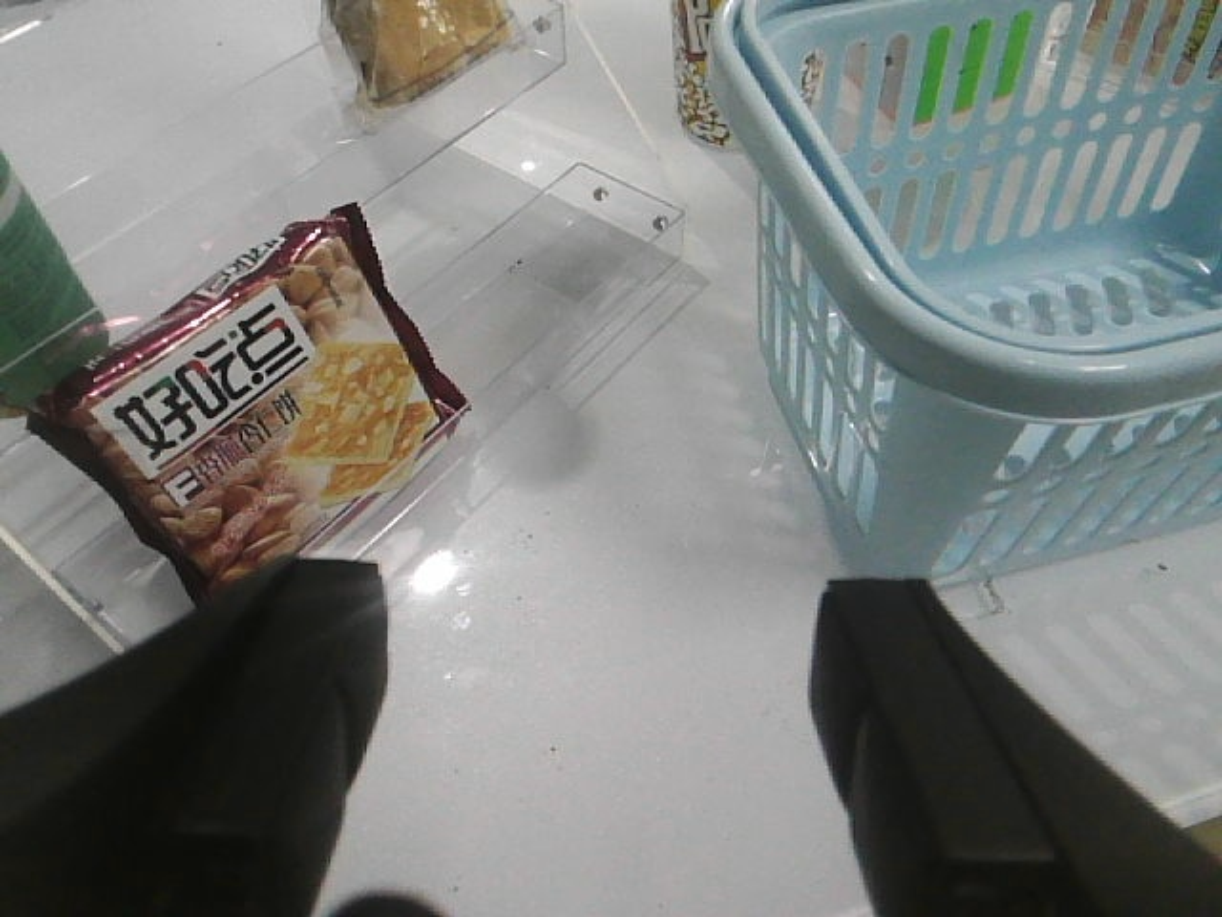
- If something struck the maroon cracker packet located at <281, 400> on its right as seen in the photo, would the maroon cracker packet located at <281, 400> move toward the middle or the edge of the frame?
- the edge
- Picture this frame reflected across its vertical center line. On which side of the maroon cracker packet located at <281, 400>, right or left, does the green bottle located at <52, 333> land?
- right
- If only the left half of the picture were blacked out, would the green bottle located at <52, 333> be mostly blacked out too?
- yes
